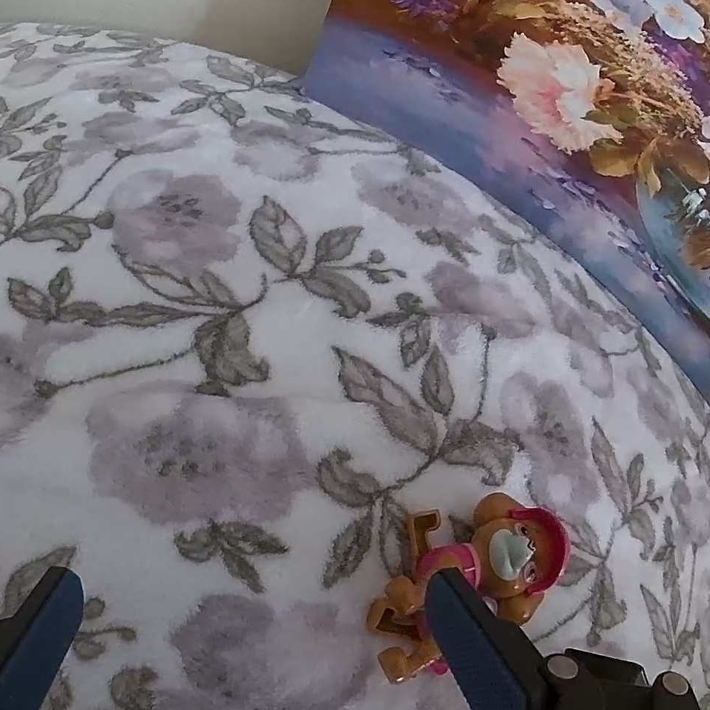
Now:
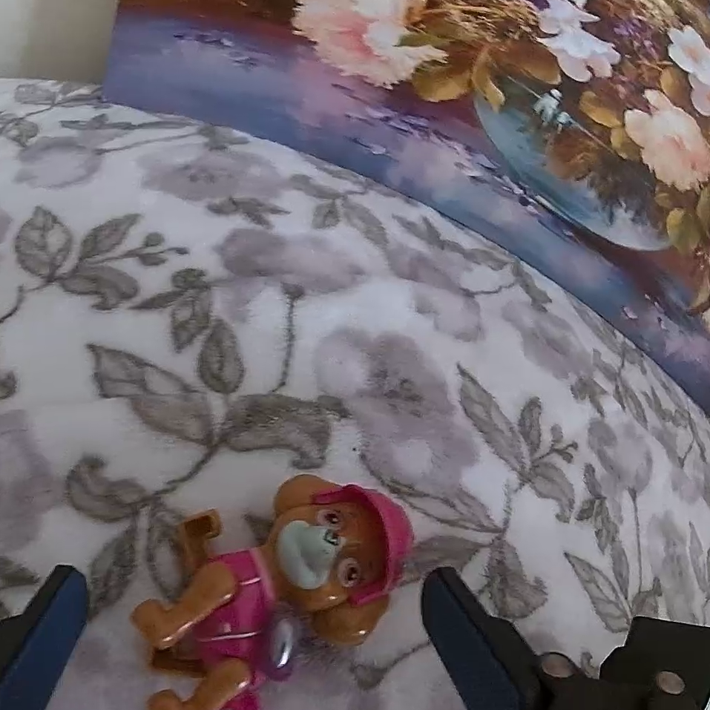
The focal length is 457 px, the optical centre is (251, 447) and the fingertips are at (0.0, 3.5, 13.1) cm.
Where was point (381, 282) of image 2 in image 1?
[548, 335]
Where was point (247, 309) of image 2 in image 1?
[456, 342]
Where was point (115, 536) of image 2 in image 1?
[356, 520]
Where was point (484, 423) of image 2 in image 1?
[605, 469]
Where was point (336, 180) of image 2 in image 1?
[511, 225]
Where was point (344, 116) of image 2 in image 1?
[526, 168]
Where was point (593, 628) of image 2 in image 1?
[650, 650]
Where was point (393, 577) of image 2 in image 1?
[553, 580]
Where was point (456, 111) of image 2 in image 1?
[619, 188]
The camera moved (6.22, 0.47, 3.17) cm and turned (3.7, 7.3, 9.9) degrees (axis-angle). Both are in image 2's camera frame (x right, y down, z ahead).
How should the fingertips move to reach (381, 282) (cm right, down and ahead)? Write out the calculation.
In image 1: (548, 335)
Lens distortion: too large to triangulate
Estimated depth ~ 20.0 cm
Right of the camera ~ 6.2 cm
Down from the camera ~ -7.8 cm
Offset = (right, down, depth) - fingertips = (6.2, -7.8, 20.0) - (0.0, 3.5, 13.1) = (6.2, -11.3, 6.9) cm
Between the fingers? no
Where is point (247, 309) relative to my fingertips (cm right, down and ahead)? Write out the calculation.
In image 1: (456, 342)
Lens distortion: too large to triangulate
Estimated depth ~ 17.4 cm
Right of the camera ~ -0.1 cm
Down from the camera ~ -5.5 cm
Offset = (right, down, depth) - fingertips = (-0.1, -5.5, 17.4) - (0.0, 3.5, 13.1) = (-0.1, -9.0, 4.3) cm
Between the fingers? no
